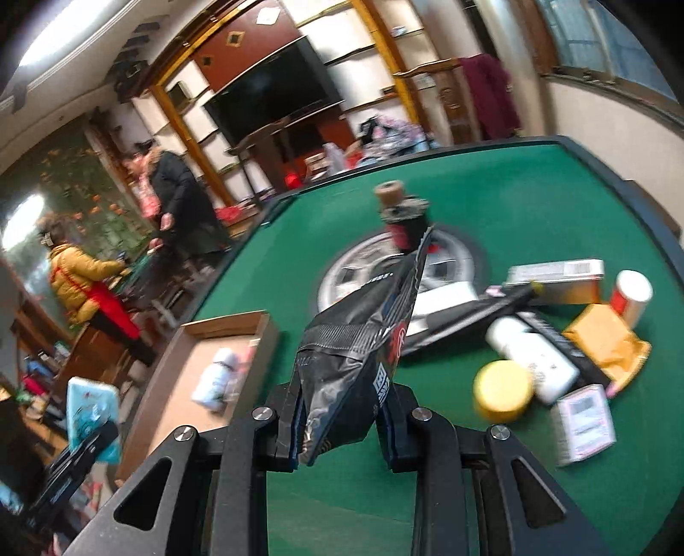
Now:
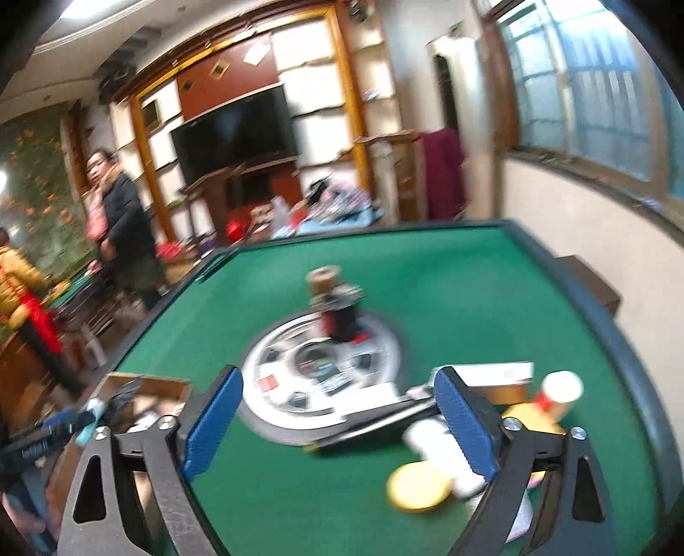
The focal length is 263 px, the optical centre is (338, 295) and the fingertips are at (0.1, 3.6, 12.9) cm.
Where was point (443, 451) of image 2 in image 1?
[525, 350]
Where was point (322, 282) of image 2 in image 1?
[388, 194]
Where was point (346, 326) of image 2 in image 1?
[418, 239]
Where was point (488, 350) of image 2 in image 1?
[559, 254]
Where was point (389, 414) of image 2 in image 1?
[469, 313]
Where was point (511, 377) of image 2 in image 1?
[584, 272]
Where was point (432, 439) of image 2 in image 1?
[515, 338]
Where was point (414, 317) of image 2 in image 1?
[483, 227]
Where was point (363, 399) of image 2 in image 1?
[442, 298]
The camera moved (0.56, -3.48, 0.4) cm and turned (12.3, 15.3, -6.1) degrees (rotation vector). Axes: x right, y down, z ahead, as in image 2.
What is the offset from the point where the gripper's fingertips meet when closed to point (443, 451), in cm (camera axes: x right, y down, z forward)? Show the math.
In image 1: (525, 350)
Lens distortion: too large to triangulate
Estimated depth: about 16.7 cm
Right of the camera: about 8.2 cm
Down from the camera: about 12.1 cm
Offset = (right, down, depth) - fingertips = (8.2, 12.1, 16.7) - (0.1, 3.6, 12.9) = (8.1, 8.5, 3.8) cm
Would the fingertips close on that exact spot? no
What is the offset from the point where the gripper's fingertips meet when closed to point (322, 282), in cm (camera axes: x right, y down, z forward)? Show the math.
In image 1: (388, 194)
Lens distortion: too large to triangulate
Estimated depth: about 30.4 cm
Right of the camera = (x - centre x) * depth / focal length = (322 - 338) * 30.4 / 263 = -1.8 cm
Down from the camera = (y - centre y) * depth / focal length = (282 - 295) * 30.4 / 263 = -1.5 cm
Offset = (right, down, depth) - fingertips = (-1.8, -1.5, 30.4) - (0.1, 3.6, 12.9) = (-1.9, -5.1, 17.5) cm
Would the fingertips close on that exact spot? no
